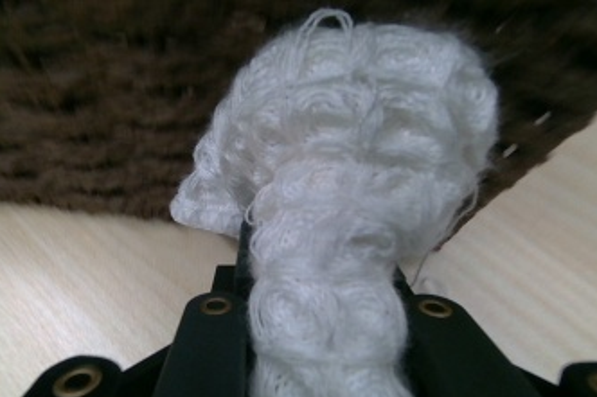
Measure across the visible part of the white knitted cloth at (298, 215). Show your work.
Real size ≈ 5.2 cm
Opposite edges: (183, 183), (425, 251)
Size in pixels = sqrt((425 - 183)^2 + (251 - 183)^2) = 251 px
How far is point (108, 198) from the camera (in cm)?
11.7
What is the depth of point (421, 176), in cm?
6.4
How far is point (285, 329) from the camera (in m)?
0.065
